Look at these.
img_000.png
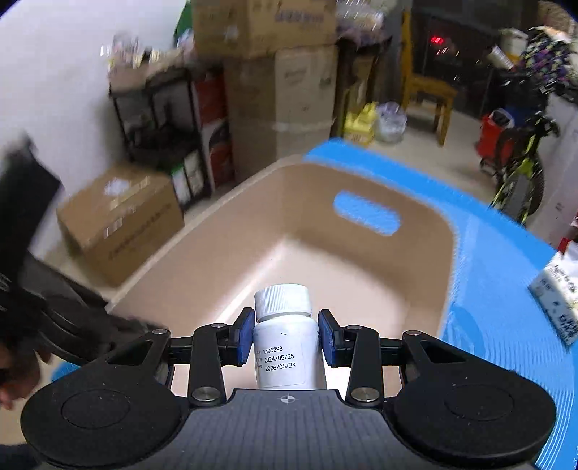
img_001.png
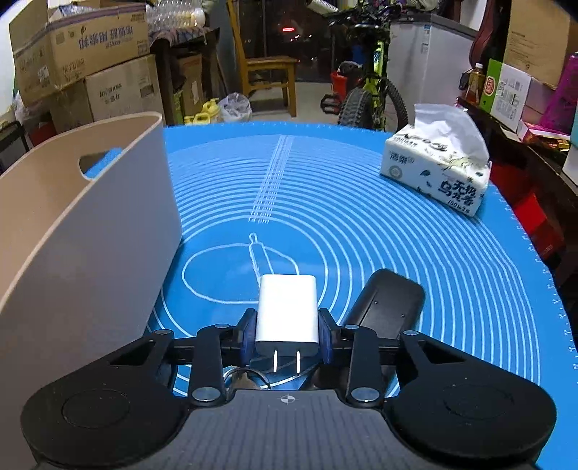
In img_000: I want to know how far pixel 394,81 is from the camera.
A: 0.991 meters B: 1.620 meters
B
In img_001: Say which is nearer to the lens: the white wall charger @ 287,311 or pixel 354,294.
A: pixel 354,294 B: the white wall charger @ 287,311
B
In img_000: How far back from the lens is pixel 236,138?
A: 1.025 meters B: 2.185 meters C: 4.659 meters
A
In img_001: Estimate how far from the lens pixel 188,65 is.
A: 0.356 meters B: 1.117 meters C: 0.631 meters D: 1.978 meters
B
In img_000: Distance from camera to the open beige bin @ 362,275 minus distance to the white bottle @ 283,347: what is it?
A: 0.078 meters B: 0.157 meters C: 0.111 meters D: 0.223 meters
D
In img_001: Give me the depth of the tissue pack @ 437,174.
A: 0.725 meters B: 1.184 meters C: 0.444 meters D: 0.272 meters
D
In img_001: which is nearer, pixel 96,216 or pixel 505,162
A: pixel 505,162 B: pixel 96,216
B
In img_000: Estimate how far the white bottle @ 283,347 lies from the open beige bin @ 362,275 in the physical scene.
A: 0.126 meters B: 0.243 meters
B
